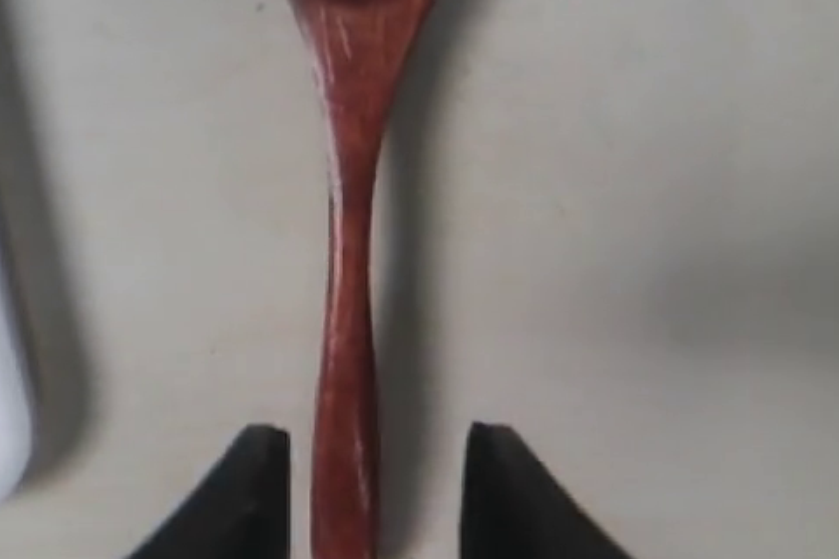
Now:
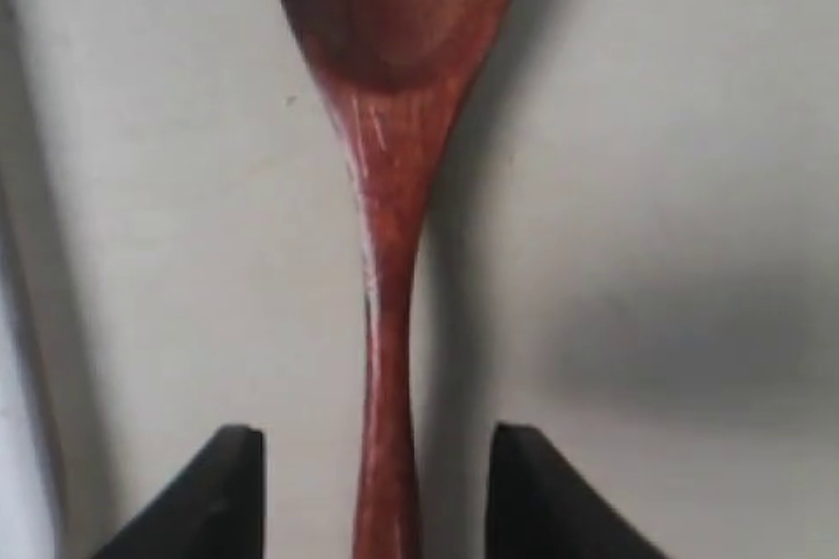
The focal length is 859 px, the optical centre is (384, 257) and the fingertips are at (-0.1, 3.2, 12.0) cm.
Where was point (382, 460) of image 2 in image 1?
[342, 348]
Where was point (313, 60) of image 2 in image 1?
out of view
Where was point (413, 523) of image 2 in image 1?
[370, 402]
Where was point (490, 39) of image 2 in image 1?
out of view
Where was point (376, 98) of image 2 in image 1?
[344, 9]
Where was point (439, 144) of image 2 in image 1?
[402, 55]
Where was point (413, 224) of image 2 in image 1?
[375, 129]
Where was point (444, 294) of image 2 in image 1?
[402, 196]
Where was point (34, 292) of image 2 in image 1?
[3, 181]
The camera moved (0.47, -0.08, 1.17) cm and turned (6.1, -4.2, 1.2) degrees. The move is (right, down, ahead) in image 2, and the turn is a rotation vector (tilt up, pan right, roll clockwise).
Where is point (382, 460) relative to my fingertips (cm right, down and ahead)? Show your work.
In image 1: (342, 348)
Lens distortion: small
With the camera's turn undone = (342, 348) rotated by (-6.1, 4.2, -1.2) degrees = (408, 442)
Disparity in x = 408 − 382 = 26 px
Pixels from centre = 408 − 384 = 24 px
Depth = (focal length × move right − pixels from centre × move ahead) / disparity = (859 × 0.47 − 24 × 1.17) / 26 = (403.73 − 28.08) / 26 = 375.65 / 26 = 14.4 cm
Right of the camera = (x − centre x) × depth / focal length = (382 − 384) × 14.4 / 859 = 0.0 cm
Down from the camera = (y − centre y) × depth / focal length = (460 − 257) × 14.4 / 859 = 3.4 cm
From the fingertips = (right, down, depth) − fingertips = (0.0, 3.4, 14.4) − (-0.1, 3.2, 12.0) = (0.1, 0.2, 2.4) cm
Between the fingers? no
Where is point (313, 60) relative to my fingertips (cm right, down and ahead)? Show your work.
In image 1: out of view, so can't triangulate
Estimated depth ≈ 13.8 cm
Right of the camera = (x − centre x) × depth / focal length = (313 − 384) × 13.8 / 859 = -1.1 cm
Down from the camera = (y − centre y) × depth / focal length = (60 − 257) × 13.8 / 859 = -3.2 cm
From the fingertips = (right, down, depth) − fingertips = (-1.1, -3.2, 13.8) − (-0.1, 3.2, 12.0) = (-1.0, -6.4, 1.8) cm
Between the fingers? no
